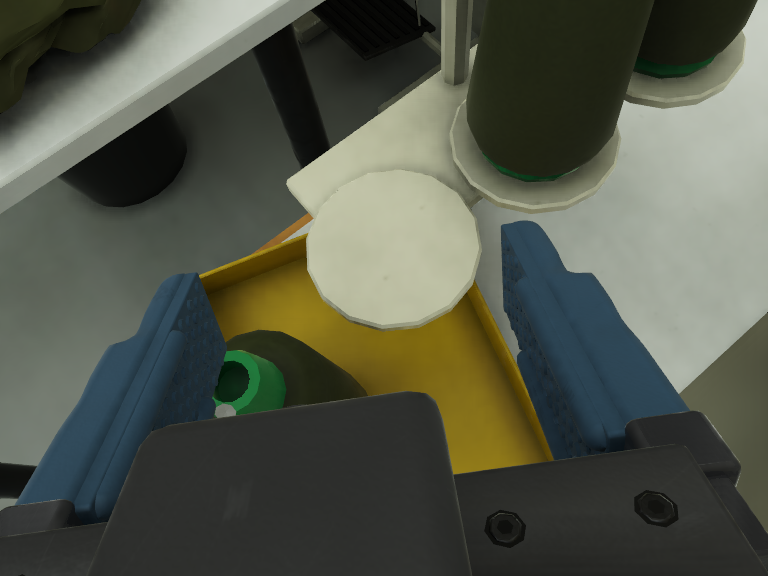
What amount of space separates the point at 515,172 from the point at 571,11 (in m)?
0.094

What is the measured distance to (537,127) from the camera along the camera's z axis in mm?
241

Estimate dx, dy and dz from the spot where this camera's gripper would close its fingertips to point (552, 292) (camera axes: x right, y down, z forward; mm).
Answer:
(45, 1, -39)

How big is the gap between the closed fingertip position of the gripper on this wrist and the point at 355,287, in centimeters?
11.7

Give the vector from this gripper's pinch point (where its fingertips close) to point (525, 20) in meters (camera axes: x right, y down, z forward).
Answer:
(0.060, -0.098, 0.043)

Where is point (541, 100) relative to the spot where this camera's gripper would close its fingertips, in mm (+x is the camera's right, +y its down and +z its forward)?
(73, -78, 69)

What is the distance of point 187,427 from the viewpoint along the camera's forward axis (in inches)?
2.21

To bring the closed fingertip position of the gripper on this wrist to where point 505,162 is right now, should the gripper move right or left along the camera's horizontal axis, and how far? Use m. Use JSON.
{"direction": "right", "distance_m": 0.068}

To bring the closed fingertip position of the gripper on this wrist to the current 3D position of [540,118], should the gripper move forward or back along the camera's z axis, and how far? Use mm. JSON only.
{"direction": "forward", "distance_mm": 78}

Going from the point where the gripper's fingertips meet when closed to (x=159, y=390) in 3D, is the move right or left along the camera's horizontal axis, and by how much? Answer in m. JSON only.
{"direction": "left", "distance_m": 0.039}

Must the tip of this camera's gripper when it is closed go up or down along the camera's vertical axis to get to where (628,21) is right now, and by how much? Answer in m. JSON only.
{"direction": "up", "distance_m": 0.096}

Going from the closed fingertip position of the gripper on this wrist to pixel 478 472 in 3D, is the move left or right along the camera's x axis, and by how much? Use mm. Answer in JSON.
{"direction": "right", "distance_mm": 21}

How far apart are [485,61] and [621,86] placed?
58 mm

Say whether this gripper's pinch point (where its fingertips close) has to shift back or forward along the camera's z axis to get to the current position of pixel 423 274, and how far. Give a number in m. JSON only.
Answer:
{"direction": "forward", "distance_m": 0.116}

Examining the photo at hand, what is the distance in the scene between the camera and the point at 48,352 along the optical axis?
1.229 metres

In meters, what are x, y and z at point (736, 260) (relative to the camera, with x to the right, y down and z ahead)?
(0.239, -0.019, 0.371)

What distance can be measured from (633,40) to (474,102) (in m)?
0.075

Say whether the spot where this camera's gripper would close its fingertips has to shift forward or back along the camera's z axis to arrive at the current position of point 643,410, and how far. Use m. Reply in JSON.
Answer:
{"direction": "back", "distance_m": 0.070}

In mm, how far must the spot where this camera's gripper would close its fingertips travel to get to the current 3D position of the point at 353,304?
114

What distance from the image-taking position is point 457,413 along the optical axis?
34.9 centimetres
